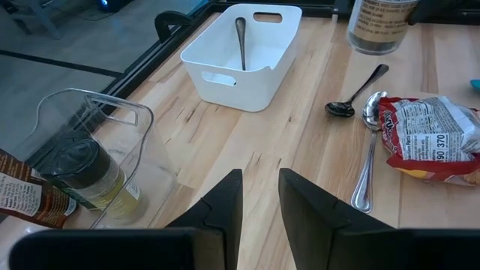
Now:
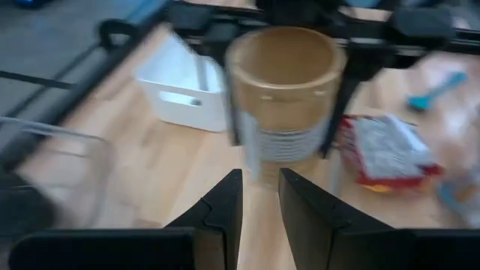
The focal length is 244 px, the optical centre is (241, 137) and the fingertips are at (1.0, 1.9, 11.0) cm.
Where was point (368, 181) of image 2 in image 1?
[405, 165]
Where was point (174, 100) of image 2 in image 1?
[214, 81]
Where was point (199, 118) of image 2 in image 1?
[236, 98]
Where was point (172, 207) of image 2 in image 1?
[206, 177]
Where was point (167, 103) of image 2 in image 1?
[208, 83]
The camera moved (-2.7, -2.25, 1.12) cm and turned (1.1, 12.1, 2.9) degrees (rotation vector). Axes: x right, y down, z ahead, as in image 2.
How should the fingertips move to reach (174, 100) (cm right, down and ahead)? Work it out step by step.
Match in image 1: (214, 81)
Lens distortion: small
With the camera's turn undone = (214, 81) rotated by (-1.1, -12.1, -2.9) degrees = (157, 86)
Shift in x = 157 - 174 = -17 px
Pixels from centre = 157 - 241 = -84 px
Depth = (focal length * move right - pixels from centre * move ahead) / shift = (244 * (-2.7) - (-84) * 1.12) / (-17) = (-658.8 - (-94.08)) / (-17) = -564.72 / (-17) = 33.2 cm
Right of the camera = (x - centre x) * depth / focal length = (174 - 241) * 33.2 / 244 = -9.1 cm
Down from the camera = (y - centre y) * depth / focal length = (100 - 137) * 33.2 / 244 = -5.0 cm
From the fingertips = (right, down, depth) - fingertips = (-9.1, -5.0, 33.2) - (1.0, 1.9, 11.0) = (-10.1, -6.9, 22.2) cm
Would the fingertips close on that exact spot? no
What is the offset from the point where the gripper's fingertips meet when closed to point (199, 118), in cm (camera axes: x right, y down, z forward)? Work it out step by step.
Match in image 1: (236, 98)
Lens distortion: small
With the camera's turn undone = (236, 98) rotated by (-1.1, -12.1, -2.9) degrees = (182, 103)
Shift in x = 182 - 199 = -17 px
Pixels from centre = 182 - 241 = -59 px
Depth = (focal length * move right - pixels from centre * move ahead) / shift = (244 * (-2.7) - (-59) * 1.12) / (-17) = (-658.8 - (-66.08)) / (-17) = -592.72 / (-17) = 34.9 cm
Right of the camera = (x - centre x) * depth / focal length = (199 - 241) * 34.9 / 244 = -6.0 cm
Down from the camera = (y - centre y) * depth / focal length = (118 - 137) * 34.9 / 244 = -2.7 cm
From the fingertips = (right, down, depth) - fingertips = (-6.0, -2.7, 34.9) - (1.0, 1.9, 11.0) = (-7.0, -4.6, 23.9) cm
Would the fingertips close on that exact spot? no
